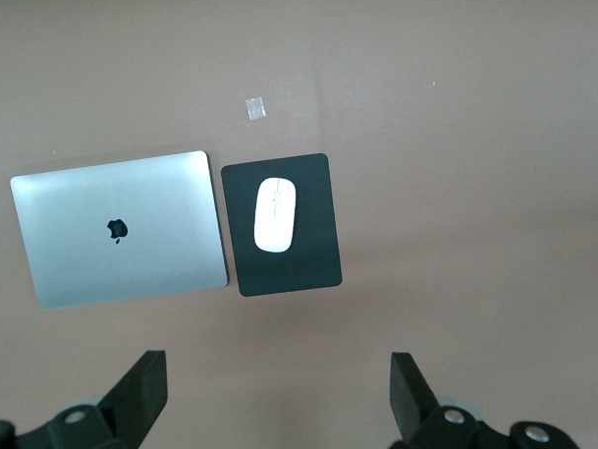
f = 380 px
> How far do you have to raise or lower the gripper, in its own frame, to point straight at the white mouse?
up by 3.9 centimetres
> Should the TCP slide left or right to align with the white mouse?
left
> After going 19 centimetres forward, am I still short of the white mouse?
yes
